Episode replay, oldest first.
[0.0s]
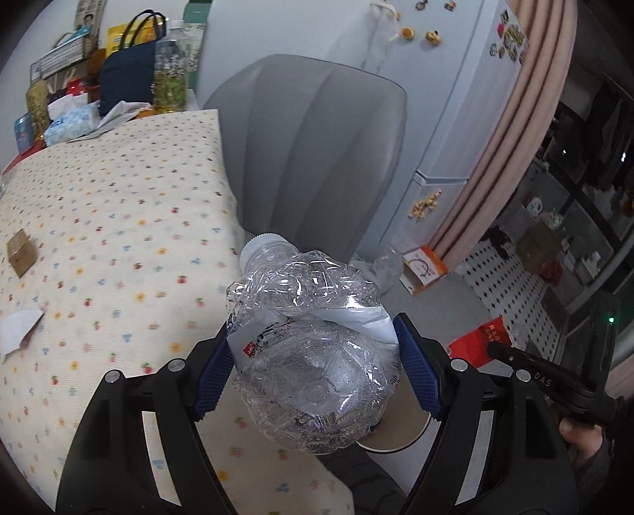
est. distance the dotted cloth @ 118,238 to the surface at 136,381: 175 mm
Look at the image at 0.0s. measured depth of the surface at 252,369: 86 mm
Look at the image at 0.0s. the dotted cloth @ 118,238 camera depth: 172 mm
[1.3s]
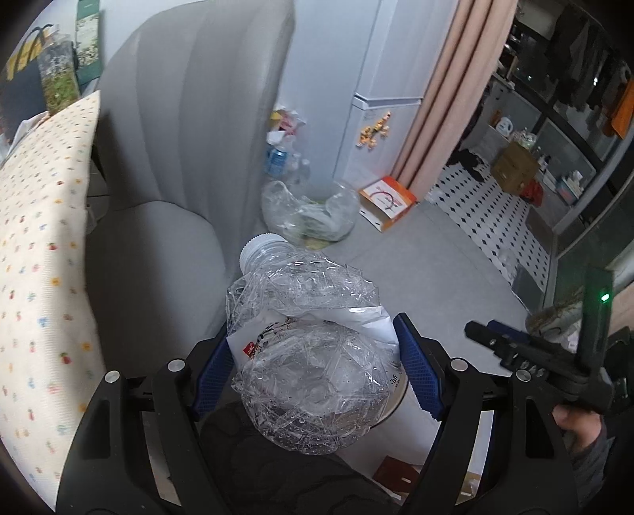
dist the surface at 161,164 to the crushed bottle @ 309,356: 528 mm
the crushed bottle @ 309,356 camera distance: 89 mm
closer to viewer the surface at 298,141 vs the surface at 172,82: the surface at 172,82
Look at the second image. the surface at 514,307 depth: 1022 mm
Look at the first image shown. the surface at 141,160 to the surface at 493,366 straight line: 1577 mm
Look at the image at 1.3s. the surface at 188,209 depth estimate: 499 mm
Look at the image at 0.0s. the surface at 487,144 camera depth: 878 mm
